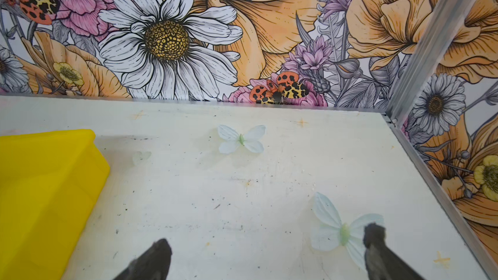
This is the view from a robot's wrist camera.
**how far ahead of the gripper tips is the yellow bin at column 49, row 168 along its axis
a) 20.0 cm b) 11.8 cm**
a

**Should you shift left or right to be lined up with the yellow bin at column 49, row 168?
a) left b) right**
a

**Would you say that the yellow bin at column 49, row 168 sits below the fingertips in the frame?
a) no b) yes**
a

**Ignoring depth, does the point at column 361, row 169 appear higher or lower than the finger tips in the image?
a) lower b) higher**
b

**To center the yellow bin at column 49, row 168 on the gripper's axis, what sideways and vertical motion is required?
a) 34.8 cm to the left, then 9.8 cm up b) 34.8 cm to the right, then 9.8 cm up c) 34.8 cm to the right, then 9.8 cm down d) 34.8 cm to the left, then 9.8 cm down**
d

